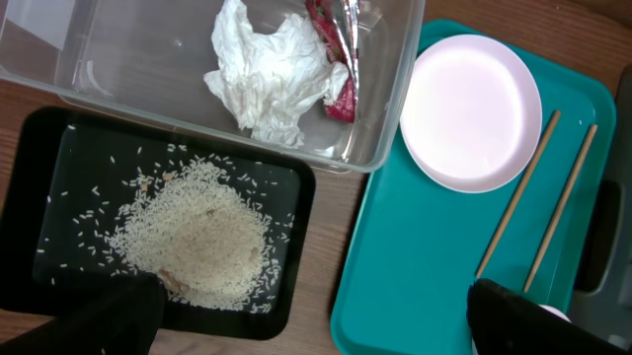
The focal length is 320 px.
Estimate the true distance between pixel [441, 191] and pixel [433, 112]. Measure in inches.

roughly 3.8in

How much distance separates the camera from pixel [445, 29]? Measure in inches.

roughly 15.1in

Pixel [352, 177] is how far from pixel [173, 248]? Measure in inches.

roughly 8.3in

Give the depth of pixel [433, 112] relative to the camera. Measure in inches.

roughly 15.2in

